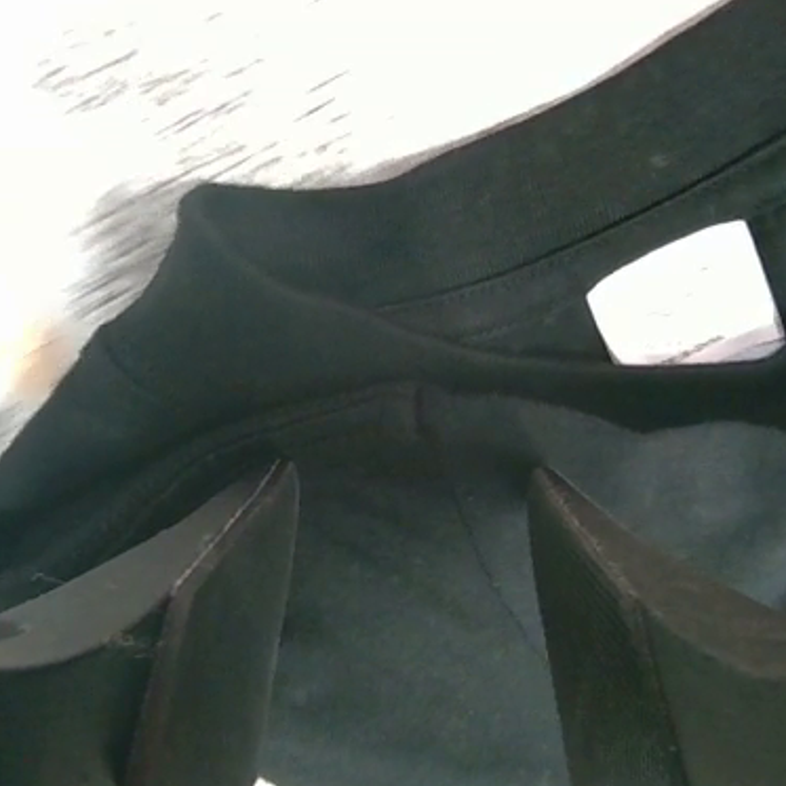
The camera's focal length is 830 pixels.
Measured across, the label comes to 0.03 m.
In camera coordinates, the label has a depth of 0.15 m.
